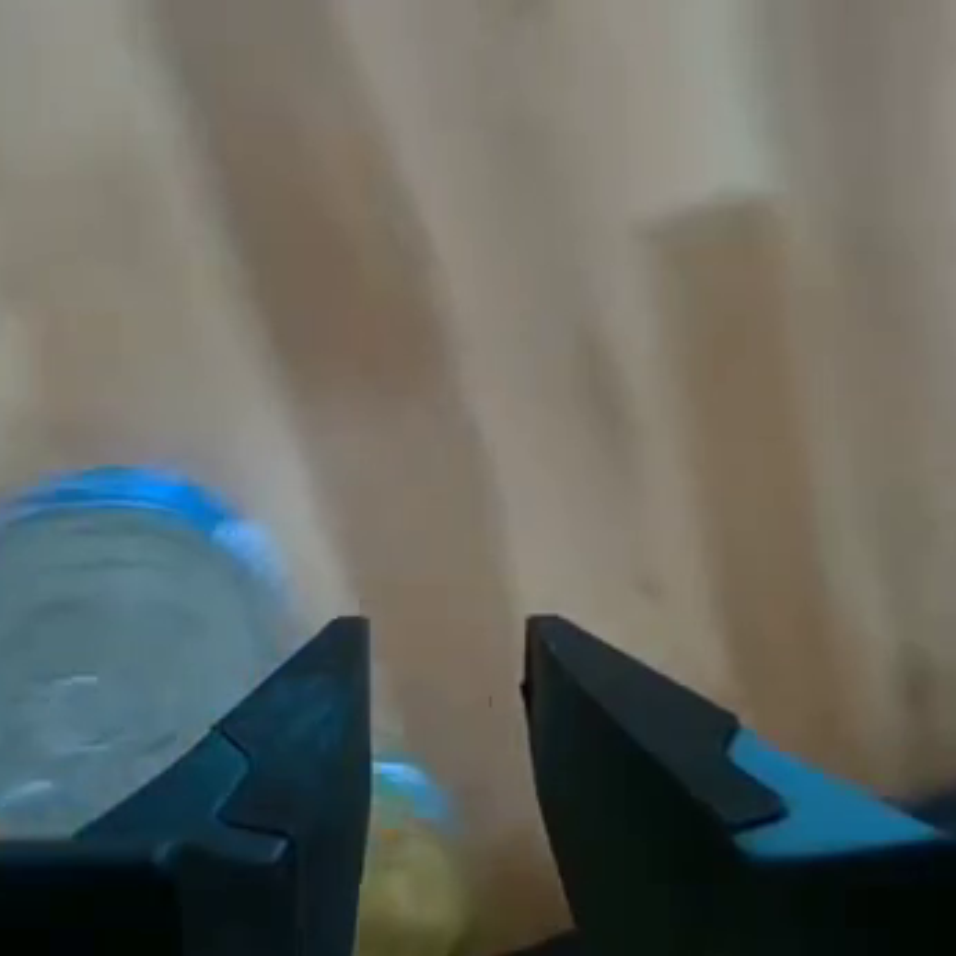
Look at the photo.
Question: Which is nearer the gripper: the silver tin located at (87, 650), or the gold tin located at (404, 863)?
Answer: the silver tin

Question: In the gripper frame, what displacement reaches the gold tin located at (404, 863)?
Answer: 0.2 inches left, then 4.5 inches down, then 3.5 inches forward

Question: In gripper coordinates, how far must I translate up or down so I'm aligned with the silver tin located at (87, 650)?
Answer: 1.8 inches down

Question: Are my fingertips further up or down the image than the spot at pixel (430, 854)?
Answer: up

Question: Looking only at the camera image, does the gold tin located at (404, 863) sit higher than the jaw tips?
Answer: no

